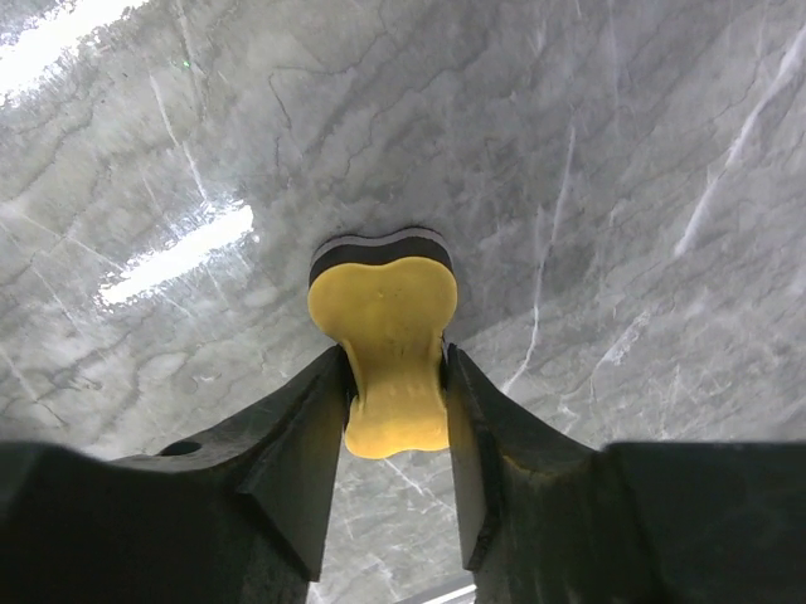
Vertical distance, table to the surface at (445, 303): 0.02 m
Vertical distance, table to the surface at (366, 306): 0.02 m
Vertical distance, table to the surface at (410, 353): 0.02 m
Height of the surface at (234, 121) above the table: 0.00 m
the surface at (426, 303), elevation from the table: 0.02 m
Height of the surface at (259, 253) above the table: 0.00 m
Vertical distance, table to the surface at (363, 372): 0.02 m
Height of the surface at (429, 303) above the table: 0.02 m
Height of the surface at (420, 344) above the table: 0.02 m
